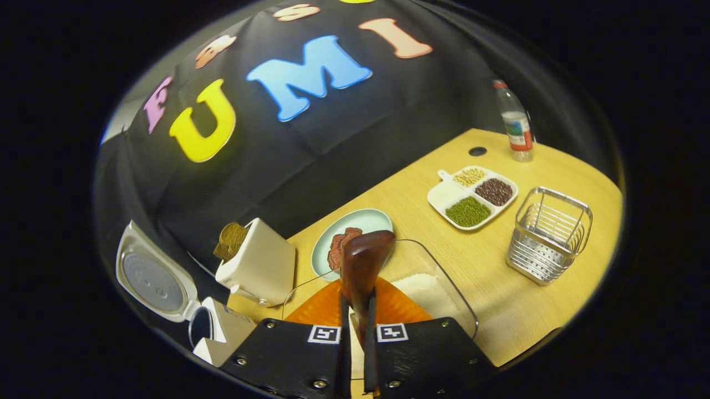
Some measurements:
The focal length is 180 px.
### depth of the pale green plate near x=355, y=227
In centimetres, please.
I'd estimate 43.6 cm.

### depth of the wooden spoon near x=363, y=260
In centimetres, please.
I'd estimate 8.2 cm.

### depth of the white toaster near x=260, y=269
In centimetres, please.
I'd estimate 31.2 cm.

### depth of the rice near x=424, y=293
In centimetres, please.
I'd estimate 22.1 cm.

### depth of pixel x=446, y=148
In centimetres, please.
I'd estimate 53.6 cm.

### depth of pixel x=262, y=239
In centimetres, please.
I'd estimate 37.9 cm.

